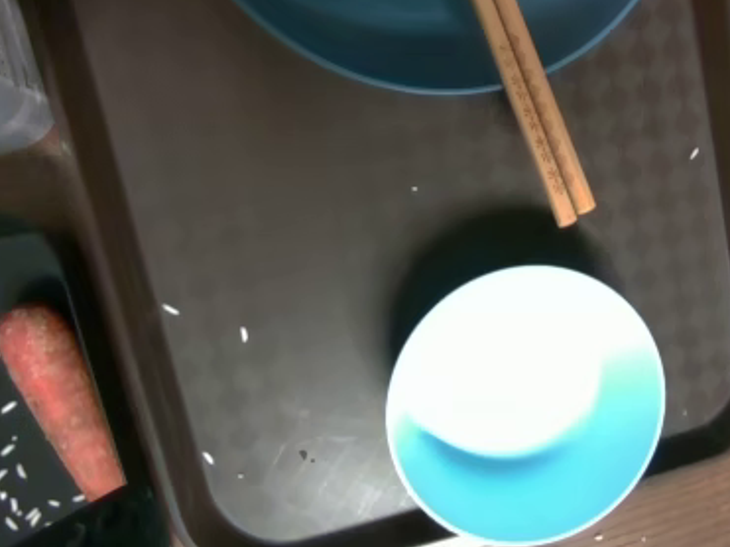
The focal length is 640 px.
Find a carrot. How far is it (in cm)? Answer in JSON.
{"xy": [40, 349], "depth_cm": 24.7}
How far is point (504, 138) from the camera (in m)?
0.30
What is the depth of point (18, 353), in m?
0.25
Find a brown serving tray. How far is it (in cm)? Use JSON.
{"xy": [305, 197], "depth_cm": 28.3}
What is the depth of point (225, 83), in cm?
27.1
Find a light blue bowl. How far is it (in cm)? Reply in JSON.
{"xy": [524, 498], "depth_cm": 29.3}
